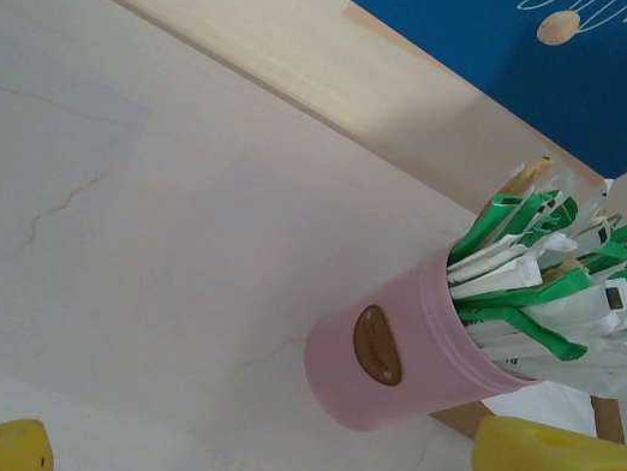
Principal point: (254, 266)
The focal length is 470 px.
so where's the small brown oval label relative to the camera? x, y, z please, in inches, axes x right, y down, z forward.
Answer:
(3.3, 2.2, 13.0)
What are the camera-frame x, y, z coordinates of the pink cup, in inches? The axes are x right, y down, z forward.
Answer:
(3.4, 3.0, 13.1)
